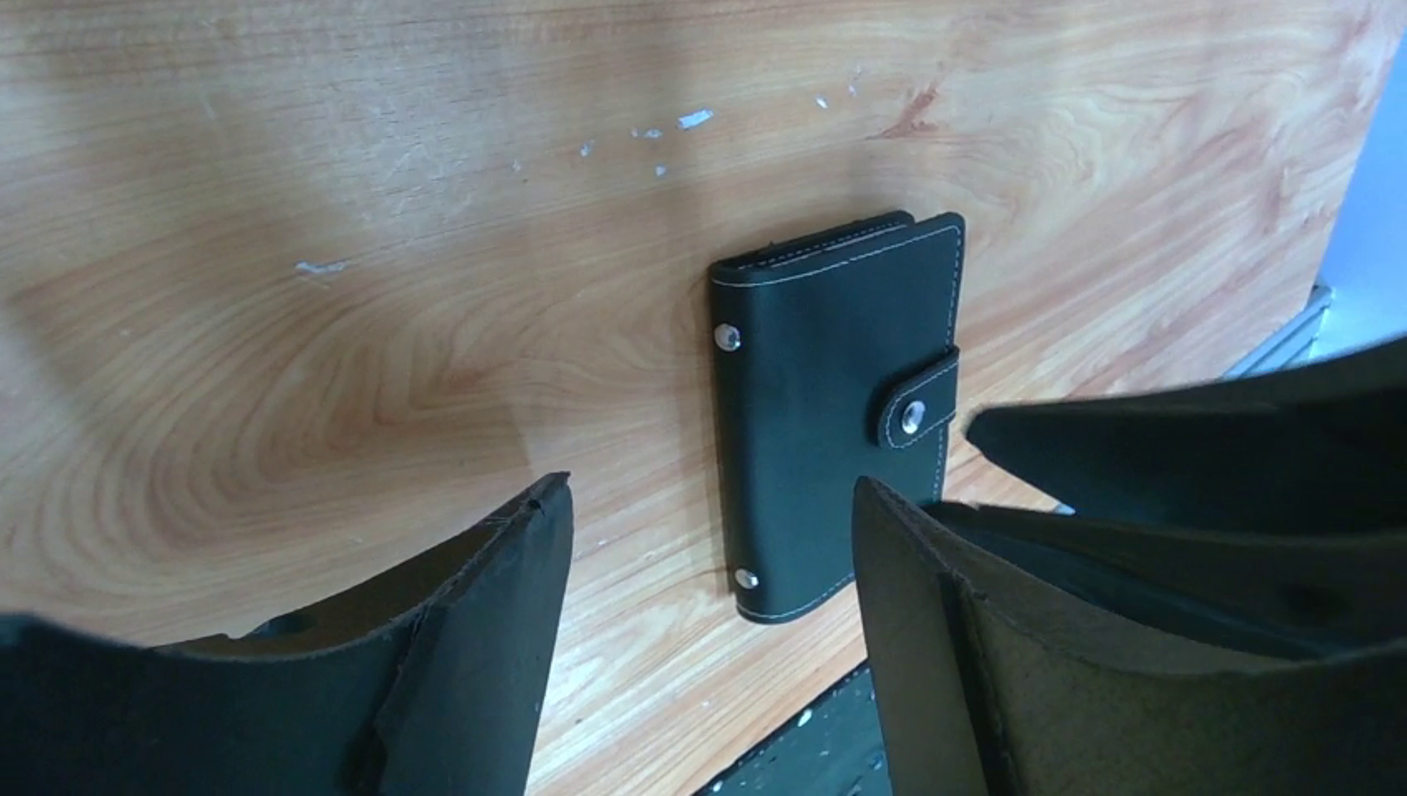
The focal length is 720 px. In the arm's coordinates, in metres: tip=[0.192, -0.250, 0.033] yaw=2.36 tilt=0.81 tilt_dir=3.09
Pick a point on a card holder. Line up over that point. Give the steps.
Card holder: pixel (833, 305)
Going straight down, the gripper lands at: (632, 440)
Error right in the image ~ 0.047 m
Error up in the image ~ 0.029 m
Image right, in the arm's axes = (cos(yaw), sin(yaw)) = (cos(2.36), sin(2.36)) = (-0.710, 0.704)
Image up, in the arm's axes = (-sin(yaw), cos(yaw)) = (-0.704, -0.710)
Move = error right * image right + error up * image up = 0.047 * (-0.710, 0.704) + 0.029 * (-0.704, -0.710) = (-0.054, 0.012) m
Target = tip + move = (0.192, -0.250) + (-0.054, 0.012) = (0.138, -0.238) m
Length of the move = sqrt((-0.054)**2 + 0.012**2) = 0.055 m
Lined up already (within 0.02 m)? 0.055 >= 0.02, so no
